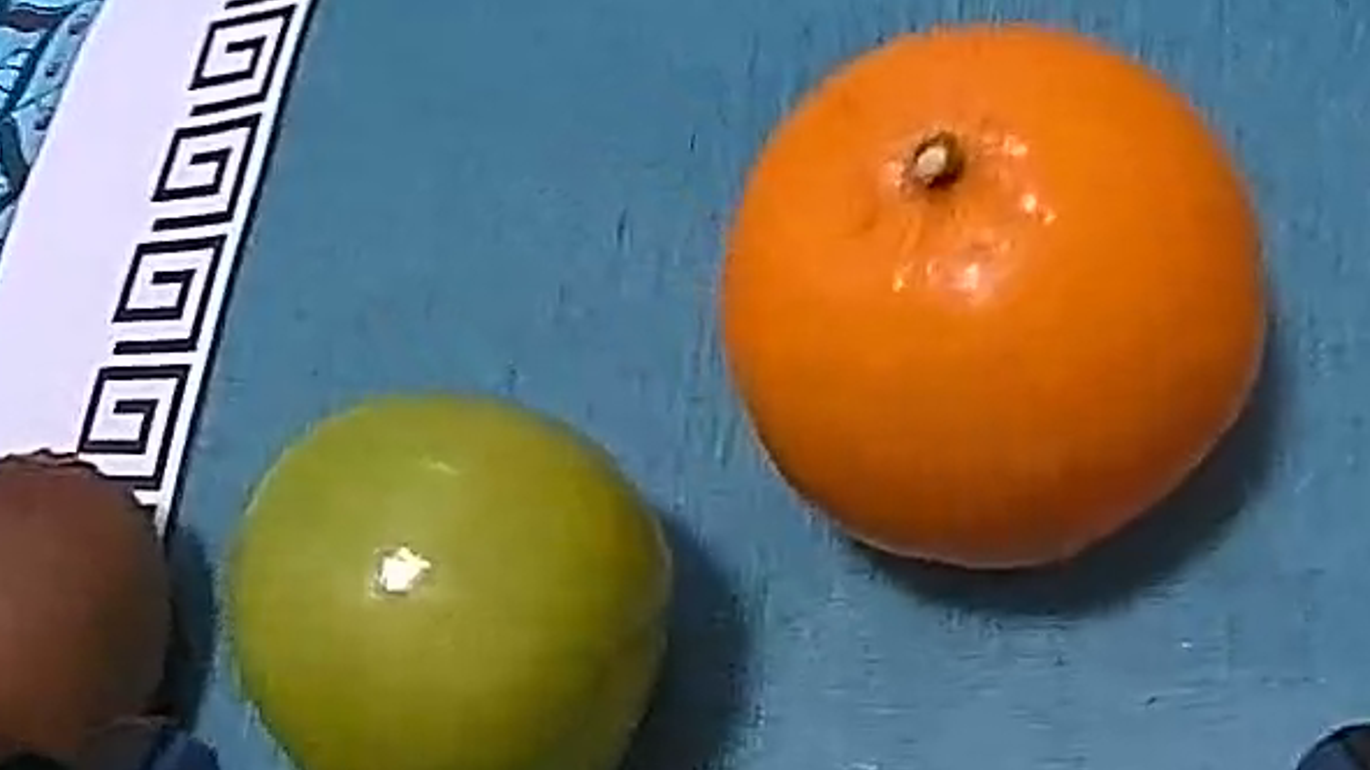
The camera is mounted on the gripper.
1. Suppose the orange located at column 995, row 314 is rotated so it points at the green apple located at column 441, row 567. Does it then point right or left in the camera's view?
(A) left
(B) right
A
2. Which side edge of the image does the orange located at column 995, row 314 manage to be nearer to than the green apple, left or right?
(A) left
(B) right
B
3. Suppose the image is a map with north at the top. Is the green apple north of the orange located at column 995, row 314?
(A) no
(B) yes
A
